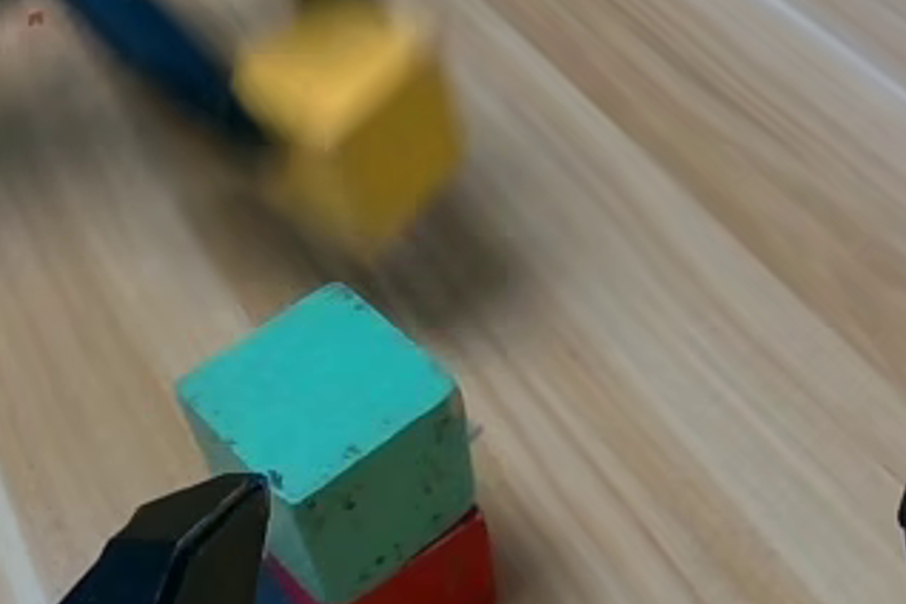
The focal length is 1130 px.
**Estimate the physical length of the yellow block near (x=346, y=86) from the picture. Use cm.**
Estimated 6.3 cm.

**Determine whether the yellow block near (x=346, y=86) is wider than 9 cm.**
no

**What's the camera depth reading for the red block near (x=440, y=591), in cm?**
About 24.8 cm from the camera.

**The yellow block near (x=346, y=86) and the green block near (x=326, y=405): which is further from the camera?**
The yellow block, by depth.

